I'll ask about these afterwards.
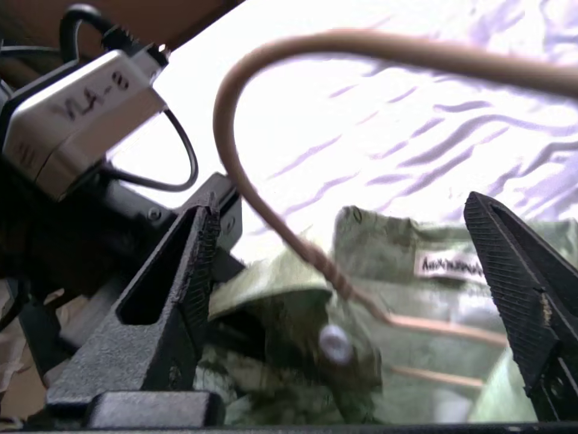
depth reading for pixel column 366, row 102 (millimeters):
556
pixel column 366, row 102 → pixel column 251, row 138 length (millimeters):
178
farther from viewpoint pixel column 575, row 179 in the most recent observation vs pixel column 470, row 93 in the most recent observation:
pixel column 470, row 93 in the most recent observation
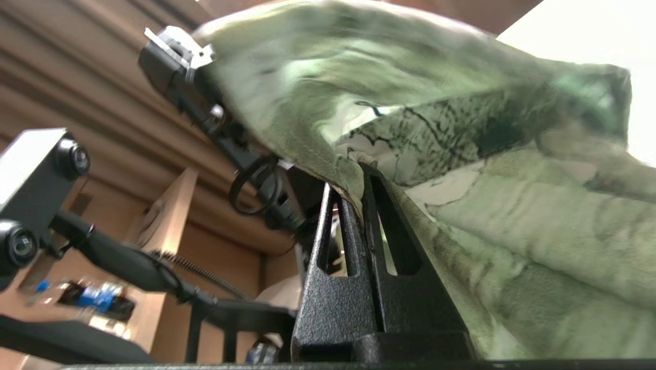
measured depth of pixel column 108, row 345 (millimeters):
207
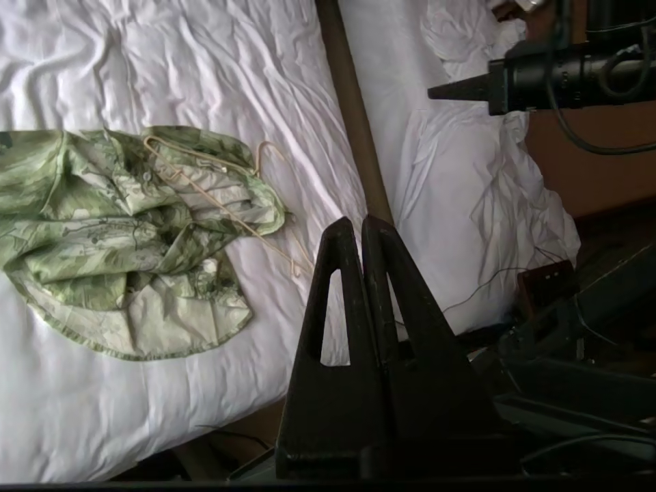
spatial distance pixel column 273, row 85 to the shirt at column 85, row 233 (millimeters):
580
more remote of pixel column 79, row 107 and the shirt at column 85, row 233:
pixel column 79, row 107
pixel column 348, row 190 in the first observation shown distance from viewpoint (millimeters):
525
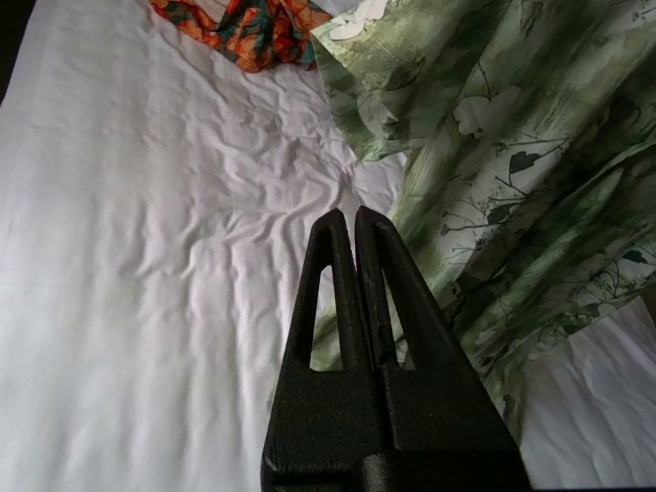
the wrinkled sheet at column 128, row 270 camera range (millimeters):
642
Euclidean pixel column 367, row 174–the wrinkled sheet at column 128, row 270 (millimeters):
481
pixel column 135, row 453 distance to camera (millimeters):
518
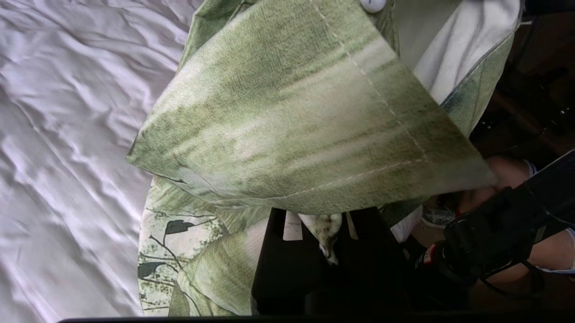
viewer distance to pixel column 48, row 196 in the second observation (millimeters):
172
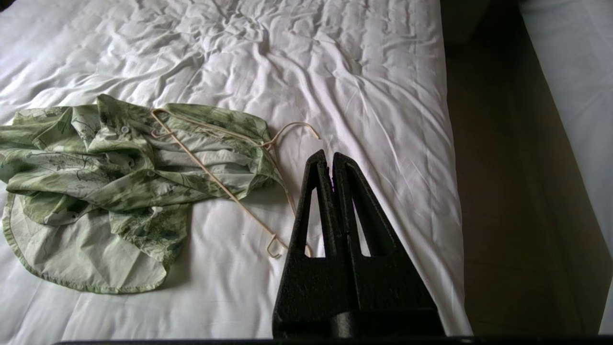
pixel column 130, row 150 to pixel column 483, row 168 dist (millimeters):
1461
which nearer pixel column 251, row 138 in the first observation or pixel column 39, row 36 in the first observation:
pixel column 251, row 138 in the first observation
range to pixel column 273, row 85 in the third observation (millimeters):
968
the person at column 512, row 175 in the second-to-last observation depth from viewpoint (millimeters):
1068
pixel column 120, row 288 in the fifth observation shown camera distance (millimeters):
332
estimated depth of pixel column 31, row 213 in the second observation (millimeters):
160
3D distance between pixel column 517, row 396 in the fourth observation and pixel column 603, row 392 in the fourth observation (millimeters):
190
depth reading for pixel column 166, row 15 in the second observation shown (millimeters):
1572
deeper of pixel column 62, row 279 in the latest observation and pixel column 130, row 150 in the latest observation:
pixel column 130, row 150 in the latest observation
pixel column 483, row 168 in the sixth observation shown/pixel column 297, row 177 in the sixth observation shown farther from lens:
pixel column 483, row 168 in the sixth observation shown
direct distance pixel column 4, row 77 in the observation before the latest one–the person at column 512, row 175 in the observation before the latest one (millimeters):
1412
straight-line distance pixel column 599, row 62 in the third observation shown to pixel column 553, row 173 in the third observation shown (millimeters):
2651
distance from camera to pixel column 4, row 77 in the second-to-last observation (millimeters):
414
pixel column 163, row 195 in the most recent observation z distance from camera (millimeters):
505
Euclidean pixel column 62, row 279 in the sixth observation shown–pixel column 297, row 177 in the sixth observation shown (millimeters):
385
